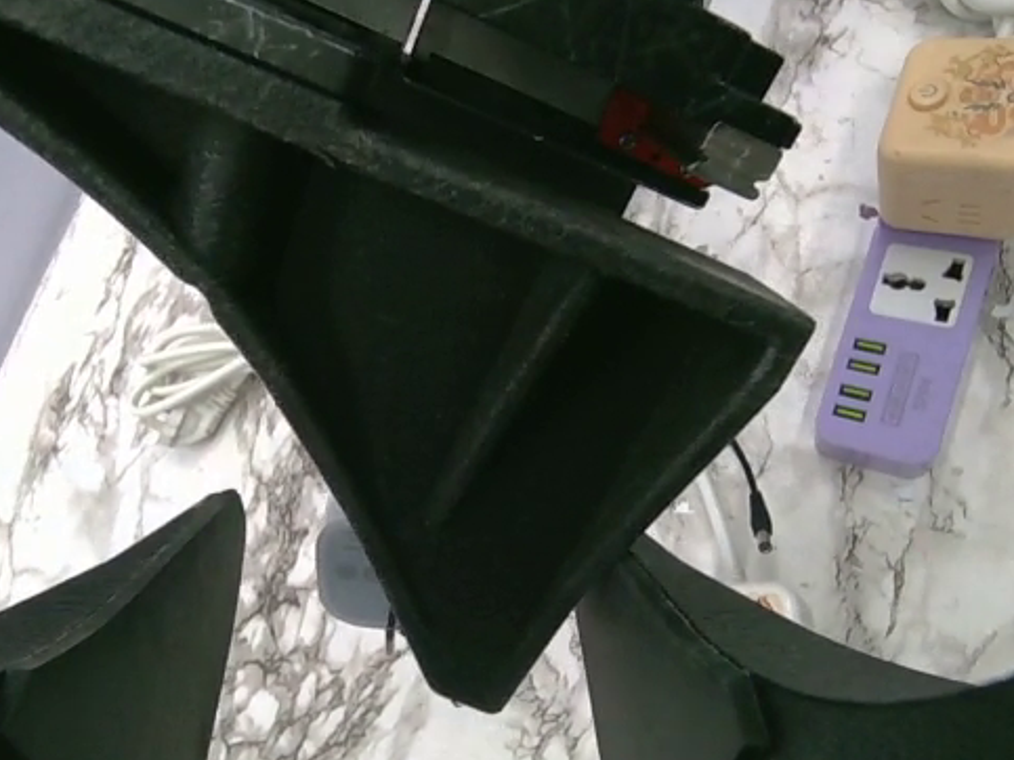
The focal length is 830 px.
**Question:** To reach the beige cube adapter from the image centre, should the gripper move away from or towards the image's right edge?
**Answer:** towards

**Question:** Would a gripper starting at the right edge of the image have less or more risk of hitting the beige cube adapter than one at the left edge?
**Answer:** more

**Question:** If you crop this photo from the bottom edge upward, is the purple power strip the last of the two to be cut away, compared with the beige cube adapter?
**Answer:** no

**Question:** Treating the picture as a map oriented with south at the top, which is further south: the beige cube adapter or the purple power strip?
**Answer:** the beige cube adapter

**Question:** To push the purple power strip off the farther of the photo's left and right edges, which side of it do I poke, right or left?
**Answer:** right

